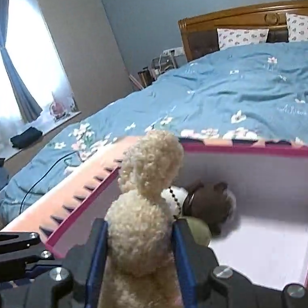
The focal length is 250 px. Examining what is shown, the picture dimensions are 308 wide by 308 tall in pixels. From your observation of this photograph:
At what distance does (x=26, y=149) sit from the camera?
6.940 feet

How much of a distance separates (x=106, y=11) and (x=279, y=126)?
2605mm

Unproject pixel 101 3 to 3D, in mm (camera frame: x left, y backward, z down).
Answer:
(589, -2505, -1786)

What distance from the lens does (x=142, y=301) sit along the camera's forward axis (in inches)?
3.88

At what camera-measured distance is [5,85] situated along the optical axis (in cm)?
214.7

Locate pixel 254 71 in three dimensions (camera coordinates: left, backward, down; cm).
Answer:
(-54.3, -122.0, -44.4)

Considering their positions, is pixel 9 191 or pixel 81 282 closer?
pixel 81 282

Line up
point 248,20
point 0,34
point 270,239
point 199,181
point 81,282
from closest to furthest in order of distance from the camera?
point 81,282, point 270,239, point 199,181, point 248,20, point 0,34

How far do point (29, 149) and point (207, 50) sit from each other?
1.850 meters

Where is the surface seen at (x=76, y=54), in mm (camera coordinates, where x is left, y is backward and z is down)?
(801, -2388, -1050)

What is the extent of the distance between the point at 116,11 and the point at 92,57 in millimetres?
620

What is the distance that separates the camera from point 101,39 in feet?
8.503

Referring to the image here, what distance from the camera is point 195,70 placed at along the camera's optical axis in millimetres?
1652

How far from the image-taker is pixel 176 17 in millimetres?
2142

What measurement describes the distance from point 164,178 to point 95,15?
292.5cm

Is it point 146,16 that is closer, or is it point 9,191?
point 9,191

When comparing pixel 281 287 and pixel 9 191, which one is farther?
pixel 9 191

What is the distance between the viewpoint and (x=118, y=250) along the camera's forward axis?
10.5 centimetres

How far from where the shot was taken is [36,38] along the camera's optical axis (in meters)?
2.241

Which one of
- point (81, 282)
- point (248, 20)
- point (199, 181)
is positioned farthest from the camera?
point (248, 20)

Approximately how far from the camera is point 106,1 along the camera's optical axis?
8.164 ft

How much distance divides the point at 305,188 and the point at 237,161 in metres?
0.107

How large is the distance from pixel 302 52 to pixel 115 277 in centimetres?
164.7
